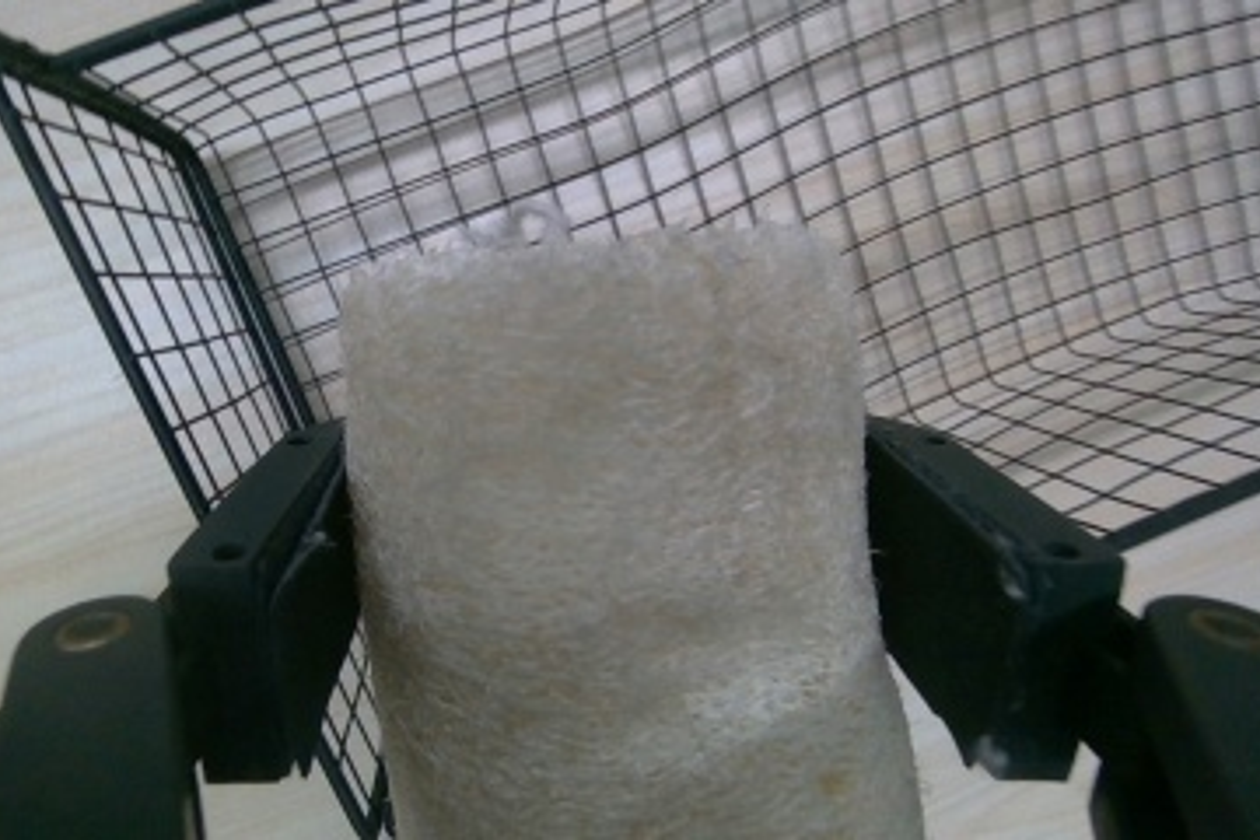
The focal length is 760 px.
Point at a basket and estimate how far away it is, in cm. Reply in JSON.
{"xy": [1023, 148], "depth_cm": 21.6}
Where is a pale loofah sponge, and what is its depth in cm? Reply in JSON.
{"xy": [635, 691], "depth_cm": 7.2}
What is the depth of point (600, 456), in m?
0.071
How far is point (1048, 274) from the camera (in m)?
0.223
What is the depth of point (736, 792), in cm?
7.2
